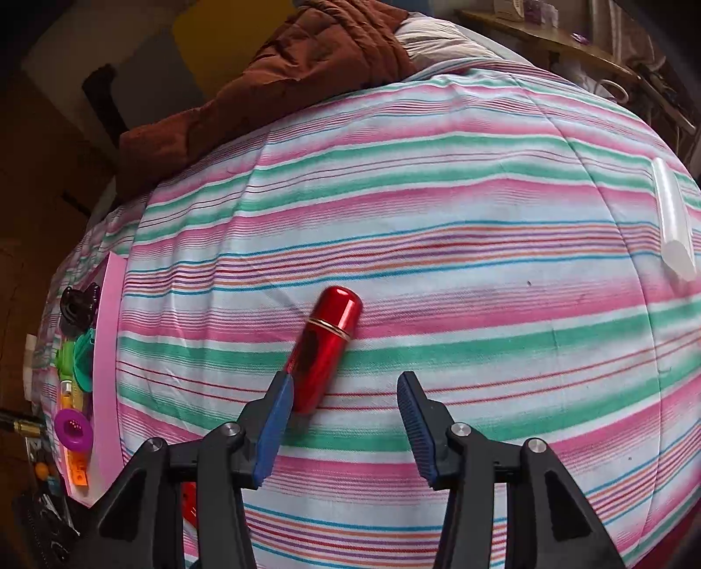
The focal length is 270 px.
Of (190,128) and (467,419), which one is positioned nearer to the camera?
(467,419)

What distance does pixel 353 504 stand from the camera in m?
0.116

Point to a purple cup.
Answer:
[75, 427]

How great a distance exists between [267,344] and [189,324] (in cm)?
8.0

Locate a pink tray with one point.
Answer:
[110,350]

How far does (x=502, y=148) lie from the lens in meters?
0.175

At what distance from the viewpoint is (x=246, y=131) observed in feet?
0.925

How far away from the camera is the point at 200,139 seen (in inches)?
10.66

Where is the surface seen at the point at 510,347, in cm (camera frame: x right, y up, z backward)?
(9.1, -2.3, -12.7)

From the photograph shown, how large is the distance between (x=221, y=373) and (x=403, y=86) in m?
0.362

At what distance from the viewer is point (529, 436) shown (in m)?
0.105

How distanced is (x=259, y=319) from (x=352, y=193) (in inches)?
4.65

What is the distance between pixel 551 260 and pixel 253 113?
0.350m

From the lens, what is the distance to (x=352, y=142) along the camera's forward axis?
0.220m

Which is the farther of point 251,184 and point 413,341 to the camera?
point 251,184

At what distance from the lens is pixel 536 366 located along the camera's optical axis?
118mm

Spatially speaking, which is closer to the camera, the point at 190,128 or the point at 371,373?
the point at 371,373

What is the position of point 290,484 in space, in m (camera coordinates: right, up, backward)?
(-0.031, -0.103, -0.128)

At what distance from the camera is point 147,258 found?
24.4 centimetres

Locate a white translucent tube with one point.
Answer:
(673,223)

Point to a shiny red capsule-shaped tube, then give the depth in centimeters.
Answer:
[327, 348], 13.6 centimeters
